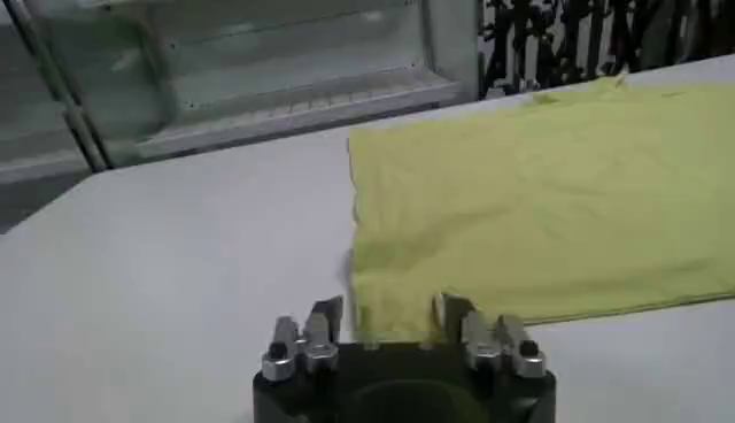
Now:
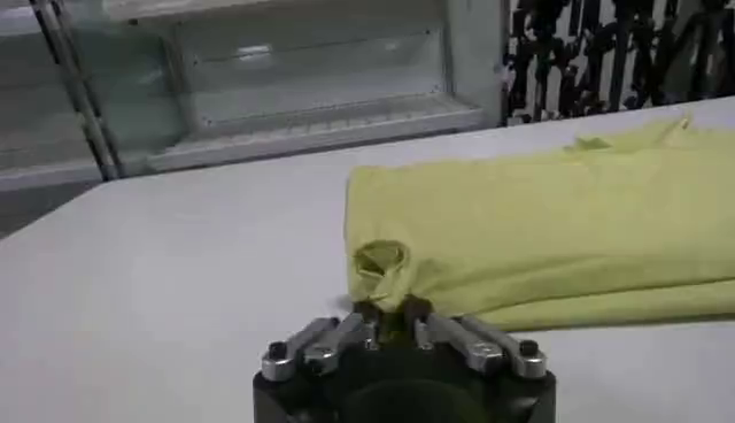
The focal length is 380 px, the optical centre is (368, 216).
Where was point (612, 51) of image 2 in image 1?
[589, 16]
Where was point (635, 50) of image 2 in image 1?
[612, 14]
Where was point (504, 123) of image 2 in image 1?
[484, 95]
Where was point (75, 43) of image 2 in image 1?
[48, 32]
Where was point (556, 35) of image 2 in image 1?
[532, 2]
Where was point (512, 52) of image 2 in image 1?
[490, 21]
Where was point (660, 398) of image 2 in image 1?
[573, 334]
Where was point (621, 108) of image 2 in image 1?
[599, 74]
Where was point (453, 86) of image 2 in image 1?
[432, 59]
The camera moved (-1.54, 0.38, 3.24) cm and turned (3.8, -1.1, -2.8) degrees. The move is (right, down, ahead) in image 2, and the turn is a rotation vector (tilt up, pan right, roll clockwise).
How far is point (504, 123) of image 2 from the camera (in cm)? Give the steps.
In image 1: (484, 95)
Lens distortion: small
Without the rotation = (484, 95) rotated by (-3.8, 1.1, 2.8) degrees = (495, 127)
Parallax in x = 495 - 504 = -9 px, too small to triangulate
Depth by eye ≈ 93.3 cm
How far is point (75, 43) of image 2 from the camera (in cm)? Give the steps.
In image 1: (48, 32)
Lens distortion: small
Without the rotation = (48, 32) rotated by (-3.8, 1.1, 2.8) degrees = (78, 50)
Parallax in y = 50 - 43 = 7 px, too small to triangulate
Depth by eye ≈ 80.6 cm
